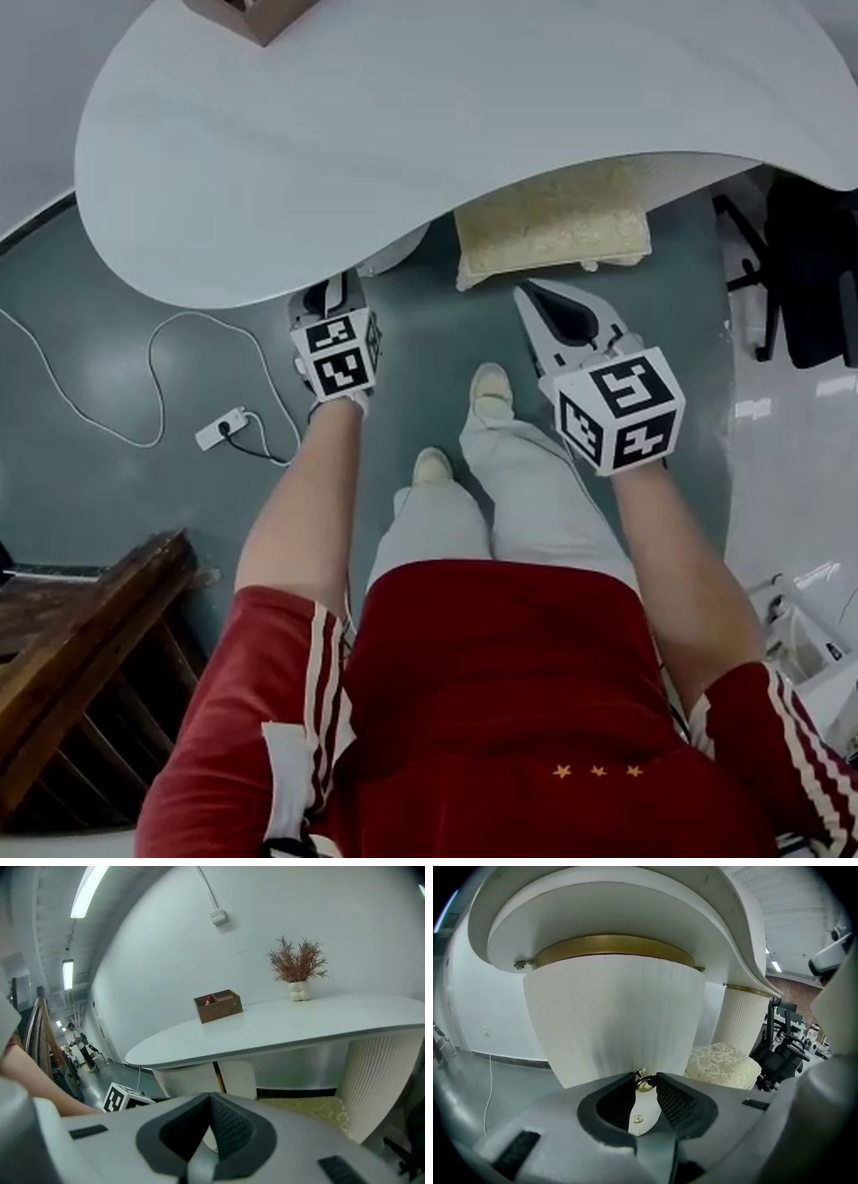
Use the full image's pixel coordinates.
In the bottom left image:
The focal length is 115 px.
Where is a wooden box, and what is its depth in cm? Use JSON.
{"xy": [219, 1006], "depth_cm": 48.2}
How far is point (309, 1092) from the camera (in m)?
0.620
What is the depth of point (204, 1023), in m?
0.482
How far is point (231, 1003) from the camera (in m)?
0.487
